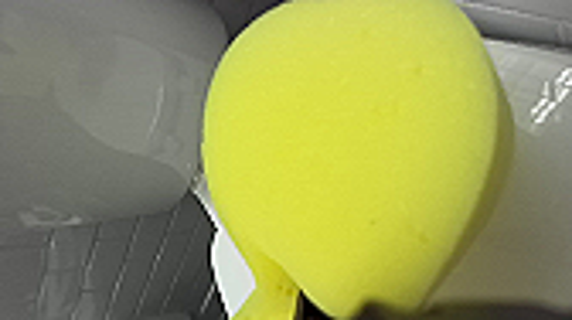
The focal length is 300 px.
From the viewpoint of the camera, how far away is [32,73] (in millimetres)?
298

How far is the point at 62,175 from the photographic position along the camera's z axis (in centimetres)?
36.4

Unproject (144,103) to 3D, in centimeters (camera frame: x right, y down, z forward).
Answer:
(-17.1, -7.6, 38.2)

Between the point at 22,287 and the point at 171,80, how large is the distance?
58.0 cm

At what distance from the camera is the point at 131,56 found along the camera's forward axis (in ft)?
1.162

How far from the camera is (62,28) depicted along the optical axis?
299 millimetres

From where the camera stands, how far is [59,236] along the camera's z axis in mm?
603

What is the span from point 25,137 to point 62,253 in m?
0.422

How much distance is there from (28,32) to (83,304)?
69.9cm

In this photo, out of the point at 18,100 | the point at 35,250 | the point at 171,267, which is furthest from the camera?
the point at 171,267

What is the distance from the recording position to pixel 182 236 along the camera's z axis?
81.3 cm

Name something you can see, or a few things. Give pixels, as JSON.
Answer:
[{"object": "sponge", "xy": [359, 154]}]

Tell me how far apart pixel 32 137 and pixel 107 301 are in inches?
24.54

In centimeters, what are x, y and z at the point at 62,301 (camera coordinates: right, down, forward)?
(-50.3, 32.4, 69.0)

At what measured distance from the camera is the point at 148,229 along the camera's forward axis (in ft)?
2.410

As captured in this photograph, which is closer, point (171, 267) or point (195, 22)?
point (195, 22)

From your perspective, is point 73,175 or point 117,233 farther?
point 117,233

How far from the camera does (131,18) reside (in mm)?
343
